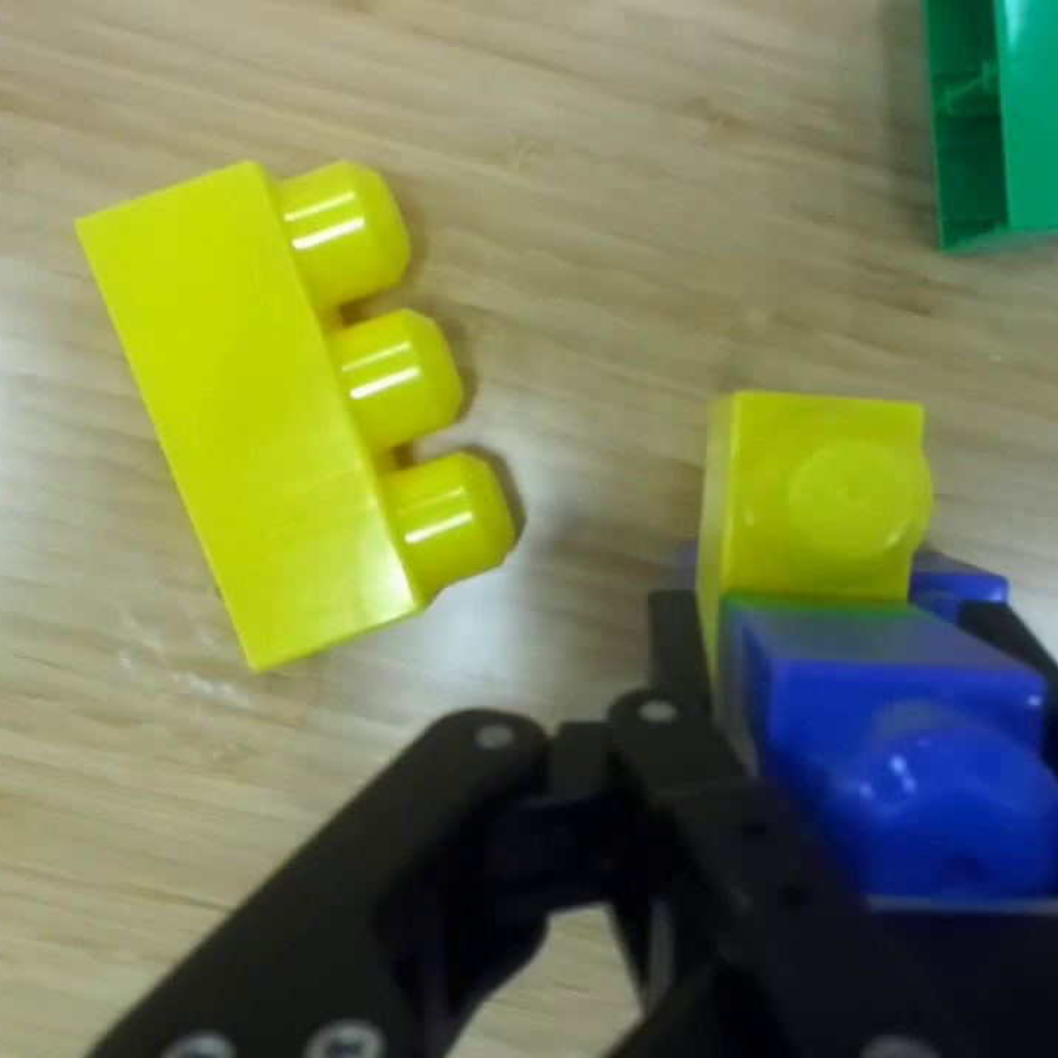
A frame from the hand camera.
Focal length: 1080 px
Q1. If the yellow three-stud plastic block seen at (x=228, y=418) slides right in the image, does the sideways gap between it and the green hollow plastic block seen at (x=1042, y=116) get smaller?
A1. Yes.

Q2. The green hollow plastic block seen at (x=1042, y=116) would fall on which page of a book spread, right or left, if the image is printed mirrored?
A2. Left.

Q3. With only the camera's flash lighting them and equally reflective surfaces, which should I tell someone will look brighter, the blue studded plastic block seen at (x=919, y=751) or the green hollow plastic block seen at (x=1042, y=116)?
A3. The blue studded plastic block.

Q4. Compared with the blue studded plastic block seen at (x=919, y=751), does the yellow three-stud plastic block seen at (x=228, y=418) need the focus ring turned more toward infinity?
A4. Yes.

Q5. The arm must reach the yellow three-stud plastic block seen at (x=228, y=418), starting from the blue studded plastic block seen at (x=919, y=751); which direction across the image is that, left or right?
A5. Left.

